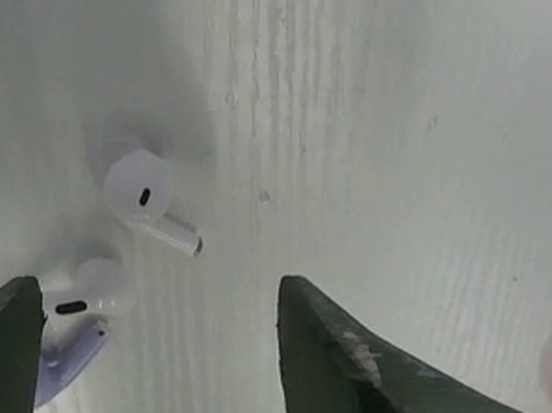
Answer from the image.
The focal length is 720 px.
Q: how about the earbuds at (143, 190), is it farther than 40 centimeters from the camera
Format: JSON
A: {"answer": false}
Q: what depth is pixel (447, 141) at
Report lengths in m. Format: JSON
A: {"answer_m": 0.181}
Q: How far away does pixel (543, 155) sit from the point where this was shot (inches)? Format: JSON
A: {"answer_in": 7.6}
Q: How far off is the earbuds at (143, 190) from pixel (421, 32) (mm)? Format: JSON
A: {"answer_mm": 71}
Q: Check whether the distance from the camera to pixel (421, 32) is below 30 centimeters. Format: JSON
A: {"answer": true}
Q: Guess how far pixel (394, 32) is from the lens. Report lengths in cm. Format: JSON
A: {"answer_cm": 16.1}
